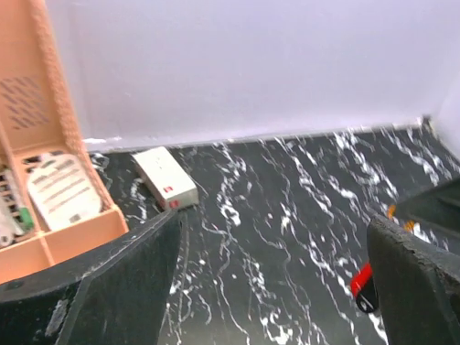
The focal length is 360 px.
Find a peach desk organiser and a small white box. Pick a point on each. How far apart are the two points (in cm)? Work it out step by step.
Peach desk organiser: pixel (33, 120), depth ≈ 54.9 cm
Small white box: pixel (167, 180), depth ≈ 54.8 cm
Difference in the image plane ≈ 23.0 cm
Depth difference = 54.9 − 54.8 = 0.1 cm
Distance = √(difference in the image plane² + depth difference²) = √(23.0² + 0.1²) = 23.0 cm
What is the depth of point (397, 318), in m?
0.11
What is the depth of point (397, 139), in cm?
81.1
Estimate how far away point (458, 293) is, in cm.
7.5
